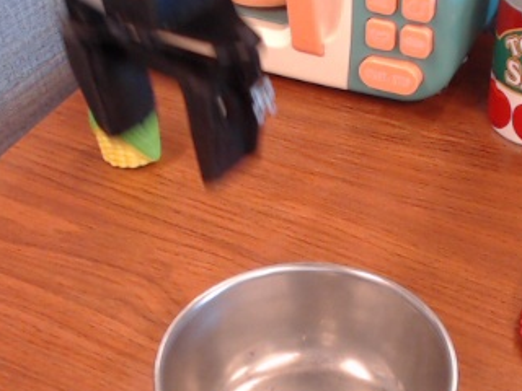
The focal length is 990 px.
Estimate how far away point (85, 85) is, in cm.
39.6
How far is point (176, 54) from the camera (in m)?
0.369
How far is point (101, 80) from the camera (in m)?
0.393
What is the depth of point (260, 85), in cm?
35.2
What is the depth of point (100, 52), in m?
0.384
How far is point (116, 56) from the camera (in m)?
0.386
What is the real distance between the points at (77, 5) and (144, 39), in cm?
3.2
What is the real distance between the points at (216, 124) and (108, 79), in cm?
6.7
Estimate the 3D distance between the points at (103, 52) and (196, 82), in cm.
6.0
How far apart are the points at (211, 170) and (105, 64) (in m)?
0.063
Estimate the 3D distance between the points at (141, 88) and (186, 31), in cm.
7.3
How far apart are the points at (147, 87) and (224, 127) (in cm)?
7.3
